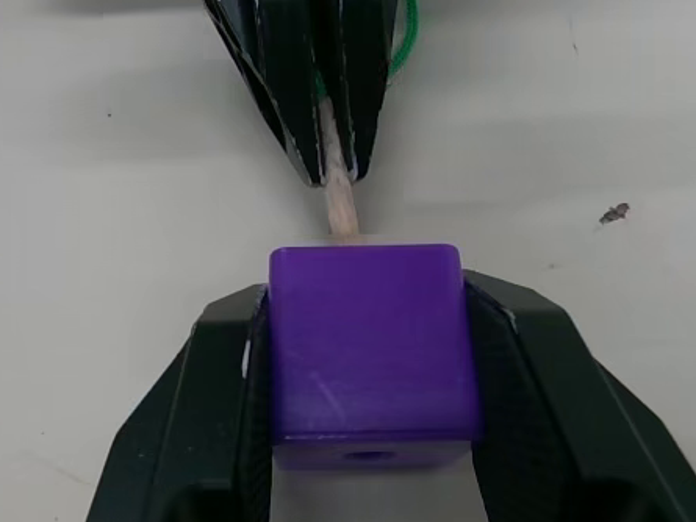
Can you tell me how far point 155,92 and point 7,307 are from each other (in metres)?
0.054

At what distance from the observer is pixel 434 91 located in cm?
13.4

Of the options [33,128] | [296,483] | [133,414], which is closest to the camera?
[133,414]

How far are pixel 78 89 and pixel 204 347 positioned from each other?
3.42 inches

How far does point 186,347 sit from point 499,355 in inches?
1.48

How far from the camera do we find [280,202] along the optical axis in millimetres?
119

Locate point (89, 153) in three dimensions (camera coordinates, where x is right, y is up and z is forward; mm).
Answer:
(-53, 22, 123)

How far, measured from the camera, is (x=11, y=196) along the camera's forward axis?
0.389ft

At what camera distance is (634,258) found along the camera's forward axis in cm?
11.8

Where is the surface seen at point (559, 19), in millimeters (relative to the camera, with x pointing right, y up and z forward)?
(49, 56, 146)

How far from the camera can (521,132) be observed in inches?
5.11

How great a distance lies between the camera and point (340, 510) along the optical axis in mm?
94

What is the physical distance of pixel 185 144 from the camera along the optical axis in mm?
124

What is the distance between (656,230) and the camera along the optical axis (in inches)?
4.76

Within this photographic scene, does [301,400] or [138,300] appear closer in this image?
[301,400]

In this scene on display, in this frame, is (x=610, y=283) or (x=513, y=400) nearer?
(x=513, y=400)

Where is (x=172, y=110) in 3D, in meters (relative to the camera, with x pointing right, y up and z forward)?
(-0.037, 0.032, 0.128)

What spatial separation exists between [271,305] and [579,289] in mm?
60

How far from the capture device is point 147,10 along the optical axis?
0.142m

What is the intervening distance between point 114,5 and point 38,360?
0.088 meters

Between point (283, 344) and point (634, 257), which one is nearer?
point (283, 344)

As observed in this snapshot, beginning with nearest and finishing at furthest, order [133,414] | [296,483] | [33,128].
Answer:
[133,414] → [296,483] → [33,128]

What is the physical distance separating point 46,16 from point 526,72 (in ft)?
0.368
